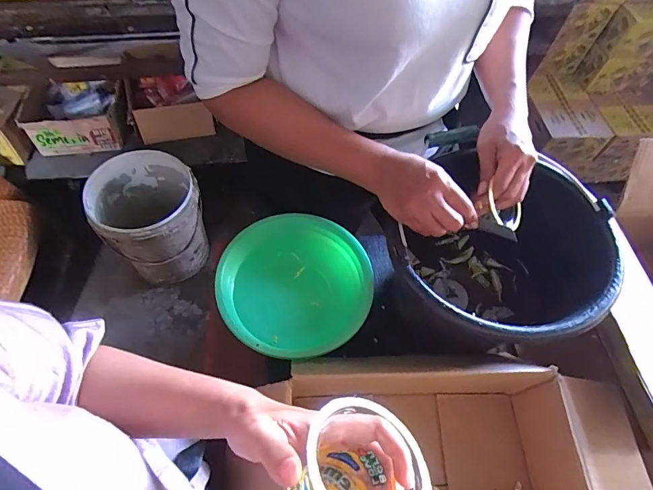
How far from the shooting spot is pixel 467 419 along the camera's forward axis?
0.580 m

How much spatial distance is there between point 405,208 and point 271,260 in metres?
0.264

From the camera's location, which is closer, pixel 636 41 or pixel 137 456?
pixel 137 456

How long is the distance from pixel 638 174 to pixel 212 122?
110.5 cm

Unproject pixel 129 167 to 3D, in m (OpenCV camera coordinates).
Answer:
(-0.623, -0.244, 1.248)

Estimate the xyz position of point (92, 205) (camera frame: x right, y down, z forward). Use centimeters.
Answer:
(-67.6, -11.4, 114.0)

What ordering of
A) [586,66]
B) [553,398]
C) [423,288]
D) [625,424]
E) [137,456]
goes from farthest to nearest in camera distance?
[586,66] → [553,398] → [625,424] → [423,288] → [137,456]

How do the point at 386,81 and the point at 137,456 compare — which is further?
the point at 386,81

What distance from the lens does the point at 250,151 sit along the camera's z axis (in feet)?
4.325

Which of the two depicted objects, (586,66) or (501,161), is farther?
(586,66)

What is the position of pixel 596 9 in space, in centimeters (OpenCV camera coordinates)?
(90.7, -79.2, 132.4)

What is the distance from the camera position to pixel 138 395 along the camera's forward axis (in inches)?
12.28

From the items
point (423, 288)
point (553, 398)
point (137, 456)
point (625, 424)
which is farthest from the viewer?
point (553, 398)

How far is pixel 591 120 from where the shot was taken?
55.96 inches

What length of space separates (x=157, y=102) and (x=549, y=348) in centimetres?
128.5

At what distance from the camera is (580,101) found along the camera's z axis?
1496 mm

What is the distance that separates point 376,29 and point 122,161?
1.071m

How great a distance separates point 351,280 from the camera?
2.097ft

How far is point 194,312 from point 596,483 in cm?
114.2

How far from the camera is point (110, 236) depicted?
1.096 m

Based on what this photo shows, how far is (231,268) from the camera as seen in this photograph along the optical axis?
60.6 cm

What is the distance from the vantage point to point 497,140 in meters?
0.489

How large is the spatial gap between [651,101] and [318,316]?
1.803 meters
